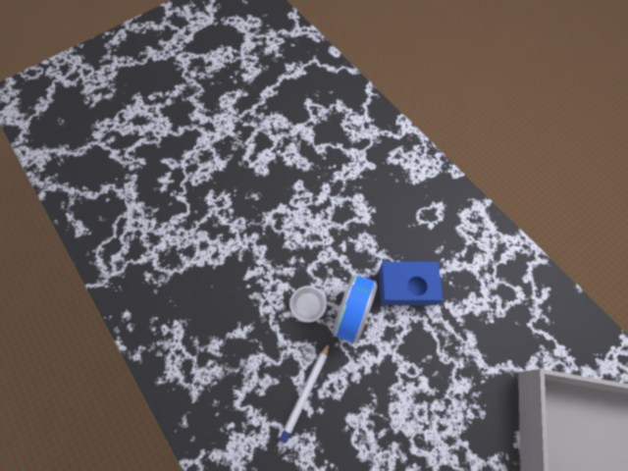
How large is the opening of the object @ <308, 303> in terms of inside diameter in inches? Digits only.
1.8

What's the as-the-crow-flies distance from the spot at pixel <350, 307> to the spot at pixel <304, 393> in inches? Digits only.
5.3

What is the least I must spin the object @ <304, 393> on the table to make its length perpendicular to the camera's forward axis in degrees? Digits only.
63

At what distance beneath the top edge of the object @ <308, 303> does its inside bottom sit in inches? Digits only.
0.3

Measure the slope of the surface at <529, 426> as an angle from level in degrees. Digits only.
90

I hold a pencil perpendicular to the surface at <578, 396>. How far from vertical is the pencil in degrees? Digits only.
0

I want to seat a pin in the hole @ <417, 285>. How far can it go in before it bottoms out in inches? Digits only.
0.6

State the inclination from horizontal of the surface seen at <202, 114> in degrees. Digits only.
0

